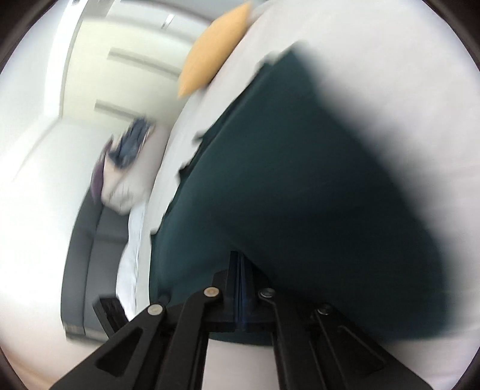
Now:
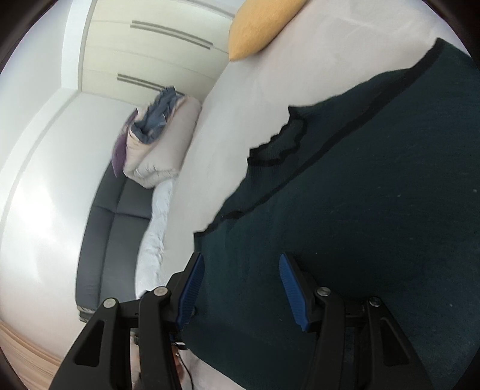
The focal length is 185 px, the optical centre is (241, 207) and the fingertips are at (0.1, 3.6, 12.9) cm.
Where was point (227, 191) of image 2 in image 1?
[171, 197]
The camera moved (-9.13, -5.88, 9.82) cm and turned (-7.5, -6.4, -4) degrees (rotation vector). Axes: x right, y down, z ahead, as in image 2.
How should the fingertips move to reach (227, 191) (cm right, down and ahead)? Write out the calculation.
In image 1: (171, 197)
Lens distortion: too large to triangulate
Depth ≈ 37.3 cm
Right of the camera = (x − centre x) × depth / focal length = (227 − 241) × 37.3 / 185 = -2.8 cm
Down from the camera = (y − centre y) × depth / focal length = (191 − 207) × 37.3 / 185 = -3.2 cm
Offset = (right, down, depth) − fingertips = (-2.8, -3.2, 37.3) − (0.1, 3.6, 12.9) = (-2.9, -6.8, 24.4) cm
Between the fingers? no
